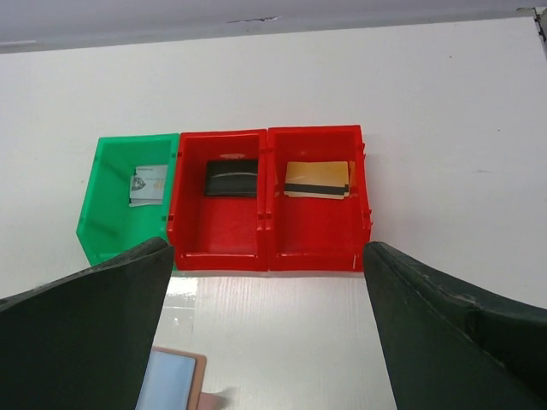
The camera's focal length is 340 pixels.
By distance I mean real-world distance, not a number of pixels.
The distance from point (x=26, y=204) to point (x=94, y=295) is 57.5 centimetres.
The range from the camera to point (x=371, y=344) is 40.4 centimetres.
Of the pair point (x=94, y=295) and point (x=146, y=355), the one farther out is point (x=146, y=355).
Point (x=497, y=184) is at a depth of 45.7 centimetres.
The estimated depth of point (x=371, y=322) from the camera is 41.3 centimetres.
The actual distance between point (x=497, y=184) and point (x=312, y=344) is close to 33.0 centimetres.
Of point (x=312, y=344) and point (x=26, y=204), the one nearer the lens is point (x=312, y=344).
